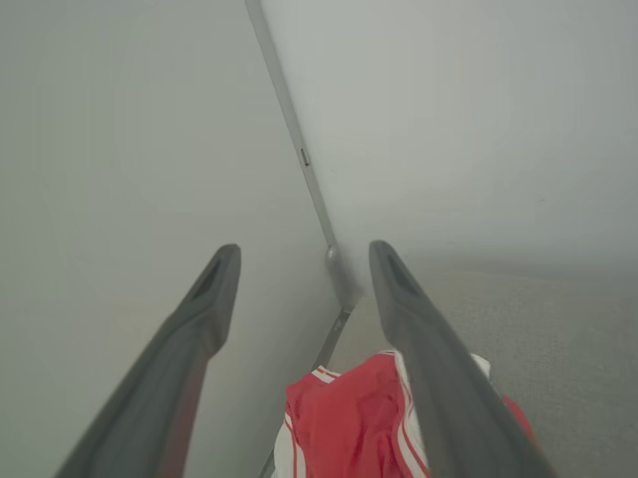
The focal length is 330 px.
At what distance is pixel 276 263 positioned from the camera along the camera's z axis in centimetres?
53.2

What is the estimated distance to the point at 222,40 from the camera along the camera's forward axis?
0.374m

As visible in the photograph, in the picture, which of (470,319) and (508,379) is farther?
(470,319)

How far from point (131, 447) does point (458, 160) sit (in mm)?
502

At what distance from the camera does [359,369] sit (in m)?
0.310

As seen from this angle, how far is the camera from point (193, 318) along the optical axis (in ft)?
0.243

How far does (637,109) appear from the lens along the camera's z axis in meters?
0.333

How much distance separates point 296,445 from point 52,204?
12.15 inches

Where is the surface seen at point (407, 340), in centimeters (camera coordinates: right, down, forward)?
(2.1, 2.4, 7.7)

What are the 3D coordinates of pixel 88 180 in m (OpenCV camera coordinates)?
(-0.217, -0.055, 0.298)

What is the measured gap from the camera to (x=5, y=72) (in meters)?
0.249

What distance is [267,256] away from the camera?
509 mm

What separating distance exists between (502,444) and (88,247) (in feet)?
1.140

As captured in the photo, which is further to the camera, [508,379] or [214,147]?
[214,147]

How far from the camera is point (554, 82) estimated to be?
0.355 meters

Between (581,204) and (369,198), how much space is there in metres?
0.316

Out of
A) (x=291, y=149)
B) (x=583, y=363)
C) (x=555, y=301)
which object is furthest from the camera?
(x=291, y=149)

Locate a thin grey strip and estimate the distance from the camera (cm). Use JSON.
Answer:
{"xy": [292, 125], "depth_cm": 51.0}
